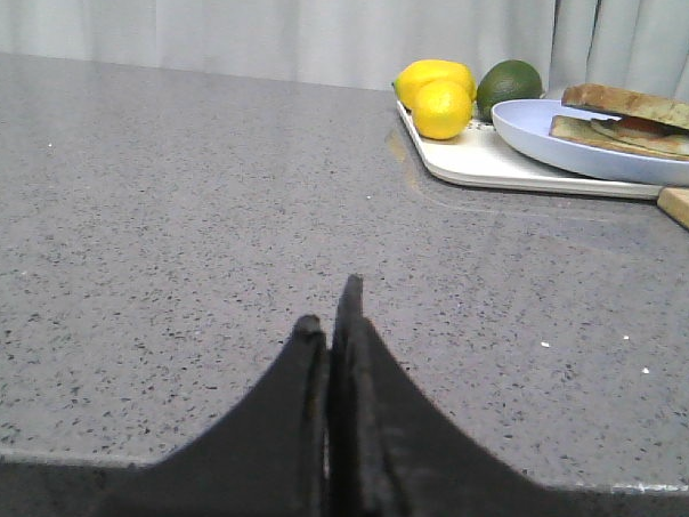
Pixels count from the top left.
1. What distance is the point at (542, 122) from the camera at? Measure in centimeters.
It's roughly 59.6 centimeters from the lens.
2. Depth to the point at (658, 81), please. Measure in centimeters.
Approximately 76.4 centimeters.
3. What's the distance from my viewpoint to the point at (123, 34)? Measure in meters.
Depth: 0.718 meters.
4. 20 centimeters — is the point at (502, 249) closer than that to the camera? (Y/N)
N
